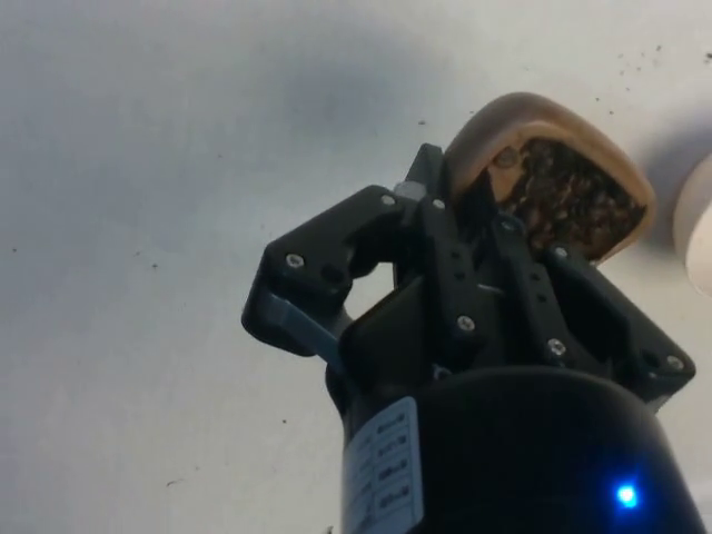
I'd like the distance from the camera to the spot at (255,144).
a: 38.0 cm
b: 19.6 cm
-> a: 38.0 cm
Do you think the spot at (189,355) or the spot at (385,20) is closer to the camera?
a: the spot at (189,355)
b: the spot at (385,20)
-> b: the spot at (385,20)
Pick the nearer of the spot at (208,78) and the spot at (622,258).
a: the spot at (208,78)
b: the spot at (622,258)
-> a: the spot at (208,78)
How far into the scene is the spot at (245,210), counting from the camera?
a: 40.7 cm
b: 112.7 cm
c: 24.4 cm
d: 67.7 cm
-> a: 40.7 cm
The spot at (71,361): less than 63 cm from camera?
a: No
b: Yes
-> b: Yes
How far is the spot at (208,78) to the spot at (622,258)?
a: 47.3 cm
b: 18.1 cm
c: 29.2 cm
d: 76.7 cm
-> c: 29.2 cm
